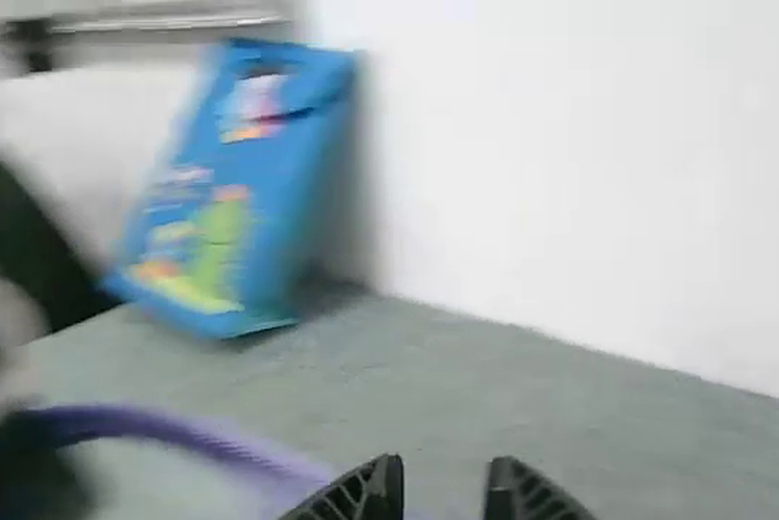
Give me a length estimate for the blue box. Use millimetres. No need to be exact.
roughly 275mm
